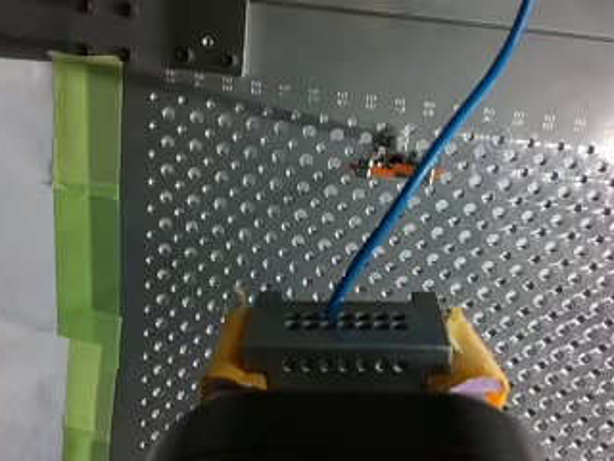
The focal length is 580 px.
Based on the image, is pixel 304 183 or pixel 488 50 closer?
pixel 488 50

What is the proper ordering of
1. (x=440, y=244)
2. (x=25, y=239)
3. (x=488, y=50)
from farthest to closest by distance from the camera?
(x=25, y=239) > (x=440, y=244) > (x=488, y=50)

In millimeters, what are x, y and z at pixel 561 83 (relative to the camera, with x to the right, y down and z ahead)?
(168, -97, 377)

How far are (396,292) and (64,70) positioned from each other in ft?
0.932

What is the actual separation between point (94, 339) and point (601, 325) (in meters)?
0.387

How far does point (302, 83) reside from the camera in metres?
0.399

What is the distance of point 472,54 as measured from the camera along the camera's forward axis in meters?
0.380

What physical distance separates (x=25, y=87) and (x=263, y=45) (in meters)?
0.175

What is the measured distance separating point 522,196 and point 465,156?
5.0 cm

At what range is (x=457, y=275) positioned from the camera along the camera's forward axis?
0.415 metres

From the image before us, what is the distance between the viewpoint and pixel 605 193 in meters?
0.389

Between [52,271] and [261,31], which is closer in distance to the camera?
[261,31]

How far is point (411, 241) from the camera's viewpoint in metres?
0.414

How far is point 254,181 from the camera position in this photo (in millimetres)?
420

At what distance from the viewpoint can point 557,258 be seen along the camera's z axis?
1.320ft

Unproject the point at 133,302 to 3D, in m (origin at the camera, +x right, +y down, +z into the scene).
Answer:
(-0.134, 0.056, 0.455)

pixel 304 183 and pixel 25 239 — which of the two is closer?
pixel 304 183

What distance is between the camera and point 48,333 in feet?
1.549

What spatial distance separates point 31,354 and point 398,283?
0.989 feet

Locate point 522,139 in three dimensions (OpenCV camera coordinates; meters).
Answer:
(0.147, -0.062, 0.388)

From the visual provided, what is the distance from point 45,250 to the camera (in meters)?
0.455

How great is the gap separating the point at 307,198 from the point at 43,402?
0.283 m

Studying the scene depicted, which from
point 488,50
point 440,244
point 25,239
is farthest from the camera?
point 25,239
